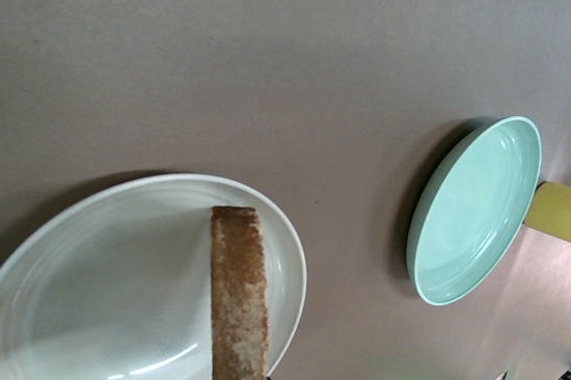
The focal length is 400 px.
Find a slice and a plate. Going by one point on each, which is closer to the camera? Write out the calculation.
Slice: pixel (239, 327), depth ≈ 12.2 cm
Plate: pixel (91, 327), depth ≈ 22.7 cm
Comparison: 12.2 < 22.7
Answer: slice
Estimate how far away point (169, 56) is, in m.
0.20
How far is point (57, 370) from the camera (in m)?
0.22
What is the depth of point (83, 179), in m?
0.20
